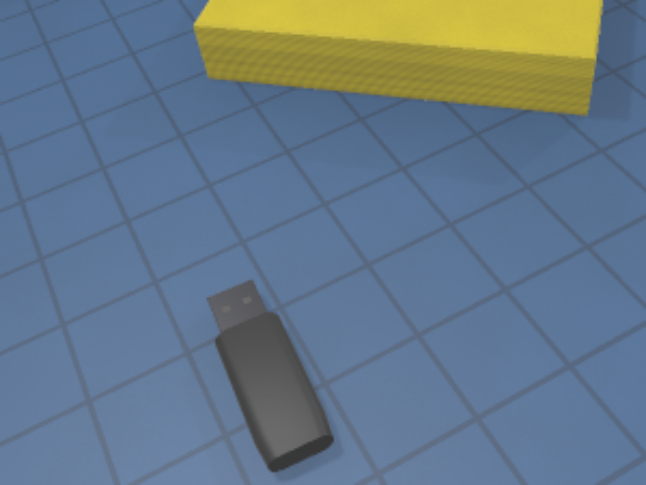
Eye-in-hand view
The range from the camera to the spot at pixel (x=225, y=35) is 24.3 centimetres.
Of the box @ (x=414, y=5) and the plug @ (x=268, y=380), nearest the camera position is the plug.
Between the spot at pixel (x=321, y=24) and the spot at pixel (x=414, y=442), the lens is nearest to the spot at pixel (x=414, y=442).
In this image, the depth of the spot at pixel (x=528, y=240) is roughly 20.2 centimetres.
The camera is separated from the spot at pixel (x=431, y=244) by 20.6 centimetres.
